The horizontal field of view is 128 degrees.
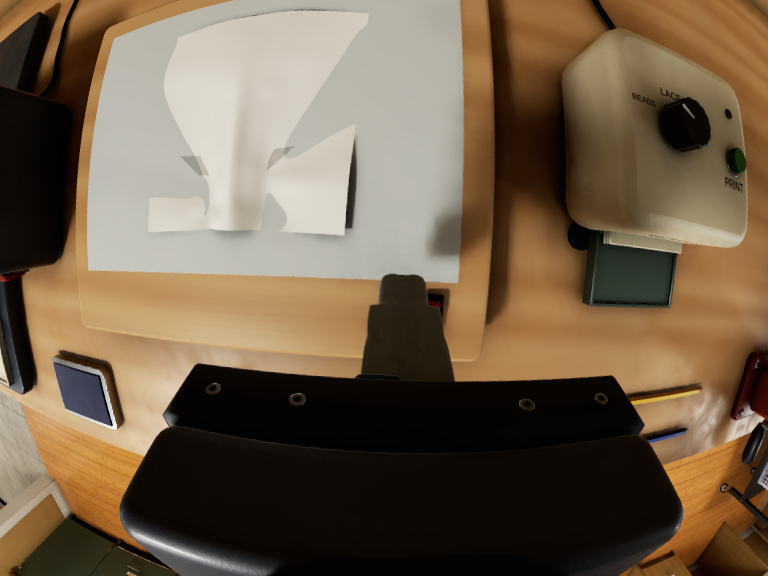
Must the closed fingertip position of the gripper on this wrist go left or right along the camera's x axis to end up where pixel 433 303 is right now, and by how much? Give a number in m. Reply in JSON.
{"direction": "right", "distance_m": 0.019}

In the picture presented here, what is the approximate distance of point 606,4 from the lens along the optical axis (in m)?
0.188

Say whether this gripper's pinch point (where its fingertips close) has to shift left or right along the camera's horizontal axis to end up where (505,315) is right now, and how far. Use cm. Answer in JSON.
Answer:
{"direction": "right", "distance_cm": 7.9}

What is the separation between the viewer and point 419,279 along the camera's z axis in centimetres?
15.3

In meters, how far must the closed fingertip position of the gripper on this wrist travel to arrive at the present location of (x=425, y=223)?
0.051

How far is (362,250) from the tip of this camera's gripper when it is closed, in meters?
0.045

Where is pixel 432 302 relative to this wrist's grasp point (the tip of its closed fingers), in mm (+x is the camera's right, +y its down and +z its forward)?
(19, 6, 28)

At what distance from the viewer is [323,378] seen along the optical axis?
0.076m

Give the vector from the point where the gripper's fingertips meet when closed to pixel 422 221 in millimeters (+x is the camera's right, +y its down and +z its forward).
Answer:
(13, -40, 28)

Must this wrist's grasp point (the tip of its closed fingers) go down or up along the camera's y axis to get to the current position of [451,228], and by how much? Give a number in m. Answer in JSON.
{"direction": "up", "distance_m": 0.036}

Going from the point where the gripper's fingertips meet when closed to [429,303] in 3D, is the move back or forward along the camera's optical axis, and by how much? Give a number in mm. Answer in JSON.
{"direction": "forward", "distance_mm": 27}

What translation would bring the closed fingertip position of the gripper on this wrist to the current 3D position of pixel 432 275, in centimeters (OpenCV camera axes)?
(1.9, -1.0, 3.3)

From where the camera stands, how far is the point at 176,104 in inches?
7.11

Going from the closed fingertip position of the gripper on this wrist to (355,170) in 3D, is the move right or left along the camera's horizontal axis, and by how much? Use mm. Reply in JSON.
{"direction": "left", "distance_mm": 25}

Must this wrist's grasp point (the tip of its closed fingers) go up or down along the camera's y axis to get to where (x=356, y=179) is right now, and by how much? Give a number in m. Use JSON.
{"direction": "up", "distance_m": 0.064}

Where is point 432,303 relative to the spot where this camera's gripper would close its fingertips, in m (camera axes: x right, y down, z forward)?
(0.019, 0.006, 0.027)

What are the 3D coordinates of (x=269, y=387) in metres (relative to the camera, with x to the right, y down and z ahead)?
(-0.026, 0.022, 0.072)
